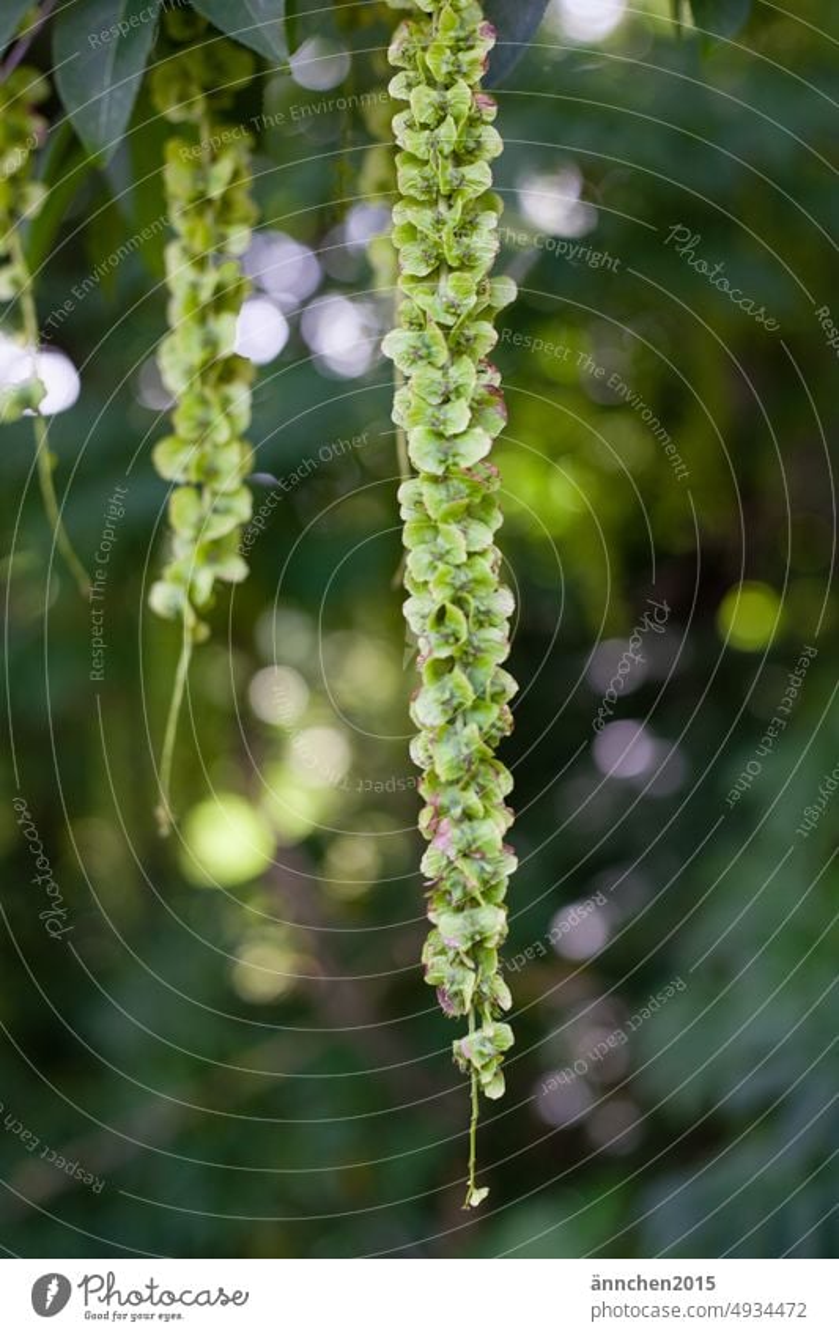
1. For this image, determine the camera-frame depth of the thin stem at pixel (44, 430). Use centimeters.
65.2 cm
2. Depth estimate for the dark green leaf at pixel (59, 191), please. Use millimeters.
657 mm
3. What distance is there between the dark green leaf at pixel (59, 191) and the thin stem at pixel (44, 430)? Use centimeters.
7.9 cm
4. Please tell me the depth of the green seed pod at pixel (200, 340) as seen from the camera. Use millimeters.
579 mm
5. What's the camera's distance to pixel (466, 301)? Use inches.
19.8 in
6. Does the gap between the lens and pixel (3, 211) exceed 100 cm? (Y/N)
N
